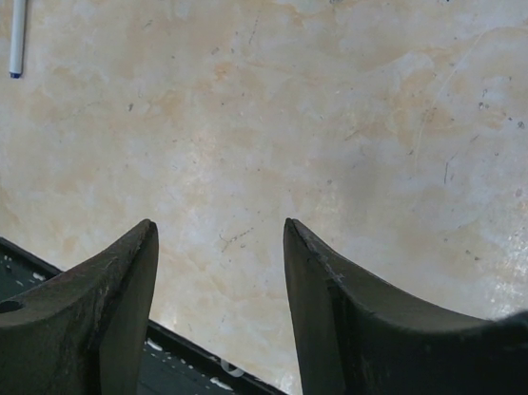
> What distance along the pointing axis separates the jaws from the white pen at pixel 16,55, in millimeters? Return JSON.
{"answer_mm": 233}
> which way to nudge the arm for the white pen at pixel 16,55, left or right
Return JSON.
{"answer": "left"}
